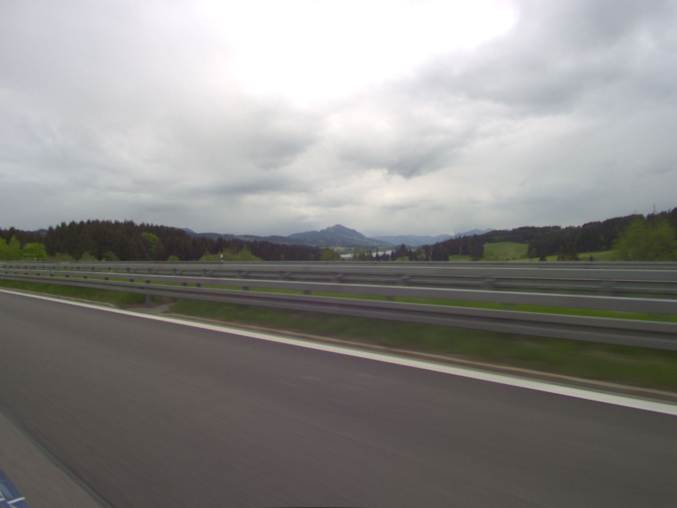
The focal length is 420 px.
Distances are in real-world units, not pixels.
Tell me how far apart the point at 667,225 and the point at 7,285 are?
3565 centimetres

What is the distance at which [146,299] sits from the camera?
43.3ft

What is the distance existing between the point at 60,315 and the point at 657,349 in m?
13.1

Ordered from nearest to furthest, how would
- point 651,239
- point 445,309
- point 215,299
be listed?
point 445,309, point 215,299, point 651,239

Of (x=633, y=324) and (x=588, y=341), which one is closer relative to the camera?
(x=588, y=341)

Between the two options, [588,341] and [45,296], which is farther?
[45,296]

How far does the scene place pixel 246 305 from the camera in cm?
940

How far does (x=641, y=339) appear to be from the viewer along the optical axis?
502 cm

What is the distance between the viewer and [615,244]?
25574 millimetres

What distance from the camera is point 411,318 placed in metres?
6.84

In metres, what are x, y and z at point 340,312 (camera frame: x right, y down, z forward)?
(0.03, 1.04, 7.73)

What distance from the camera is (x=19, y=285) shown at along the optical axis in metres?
20.3

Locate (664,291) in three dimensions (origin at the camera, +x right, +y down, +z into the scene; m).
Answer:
(5.33, 0.60, 7.22)

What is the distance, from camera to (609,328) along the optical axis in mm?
5281

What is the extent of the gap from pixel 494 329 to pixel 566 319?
89cm

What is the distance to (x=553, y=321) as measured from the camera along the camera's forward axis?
559cm

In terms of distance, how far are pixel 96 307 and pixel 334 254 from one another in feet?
86.6

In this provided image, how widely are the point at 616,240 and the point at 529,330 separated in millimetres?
23123

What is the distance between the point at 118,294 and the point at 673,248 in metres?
27.3

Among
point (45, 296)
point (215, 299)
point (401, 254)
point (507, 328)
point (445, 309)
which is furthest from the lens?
point (401, 254)

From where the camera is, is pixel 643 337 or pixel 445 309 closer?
pixel 643 337

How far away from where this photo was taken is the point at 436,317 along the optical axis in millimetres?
6670

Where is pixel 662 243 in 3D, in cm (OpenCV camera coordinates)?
(1711, -57, 2329)
